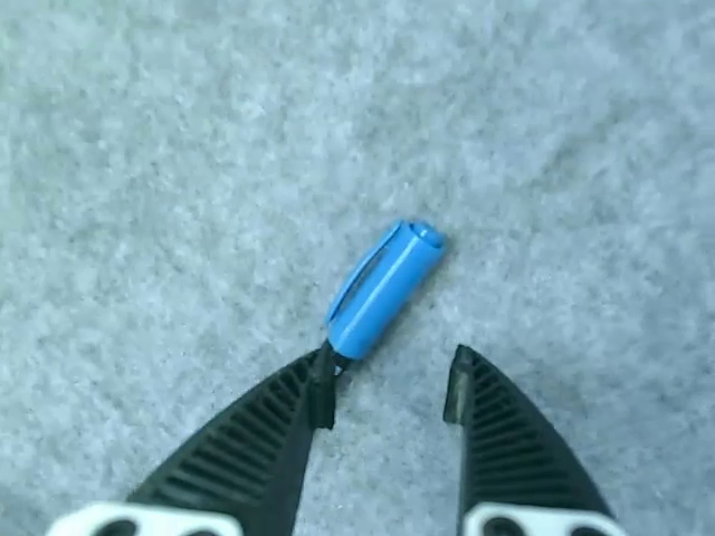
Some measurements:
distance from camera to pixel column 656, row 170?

12.1 cm

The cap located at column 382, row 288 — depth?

12.9 cm

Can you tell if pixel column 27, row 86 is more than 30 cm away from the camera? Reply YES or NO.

NO

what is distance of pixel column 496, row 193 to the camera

12.8 cm

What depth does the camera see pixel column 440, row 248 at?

12.6 cm

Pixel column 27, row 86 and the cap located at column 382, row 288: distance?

11.3 cm

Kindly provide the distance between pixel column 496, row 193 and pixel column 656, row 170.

3.7 cm

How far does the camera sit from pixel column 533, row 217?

12.8 cm

